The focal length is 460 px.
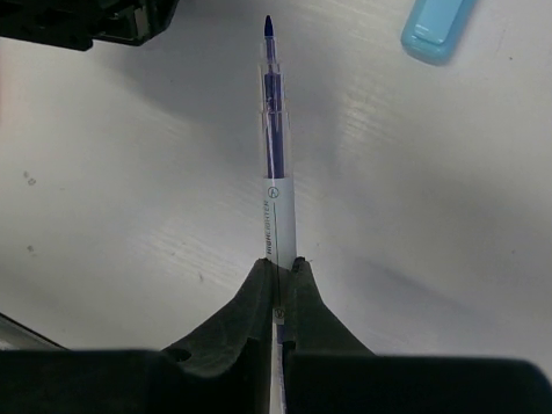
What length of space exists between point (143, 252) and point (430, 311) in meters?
0.155

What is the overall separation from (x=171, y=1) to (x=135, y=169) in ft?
0.285

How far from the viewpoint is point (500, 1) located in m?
0.201

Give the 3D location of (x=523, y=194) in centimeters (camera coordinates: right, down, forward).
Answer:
(11.6, -0.6, 20.6)

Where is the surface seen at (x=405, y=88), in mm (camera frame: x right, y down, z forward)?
(61, -56, 213)

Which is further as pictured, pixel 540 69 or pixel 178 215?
pixel 178 215

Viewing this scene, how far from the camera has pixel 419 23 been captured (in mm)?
195

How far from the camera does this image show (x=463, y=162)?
21.1 cm

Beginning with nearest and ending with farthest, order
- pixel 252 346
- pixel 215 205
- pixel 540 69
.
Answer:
pixel 252 346 → pixel 540 69 → pixel 215 205

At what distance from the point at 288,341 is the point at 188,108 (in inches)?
7.00

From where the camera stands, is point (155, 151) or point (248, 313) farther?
point (155, 151)

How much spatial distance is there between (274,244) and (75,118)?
16.7 centimetres

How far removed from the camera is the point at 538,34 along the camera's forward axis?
19.8 centimetres

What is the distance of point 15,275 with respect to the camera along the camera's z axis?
271mm

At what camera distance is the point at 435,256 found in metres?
0.218

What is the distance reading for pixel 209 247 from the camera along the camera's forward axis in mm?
243

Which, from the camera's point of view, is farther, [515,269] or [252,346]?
[515,269]

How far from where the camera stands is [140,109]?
0.244 meters

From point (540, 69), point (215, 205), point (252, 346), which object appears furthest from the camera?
point (215, 205)

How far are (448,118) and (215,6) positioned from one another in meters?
0.127

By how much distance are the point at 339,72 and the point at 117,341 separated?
0.190 meters

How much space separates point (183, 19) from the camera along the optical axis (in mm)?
234

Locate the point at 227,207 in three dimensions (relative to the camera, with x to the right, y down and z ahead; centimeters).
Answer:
(-2.5, 0.0, 23.9)
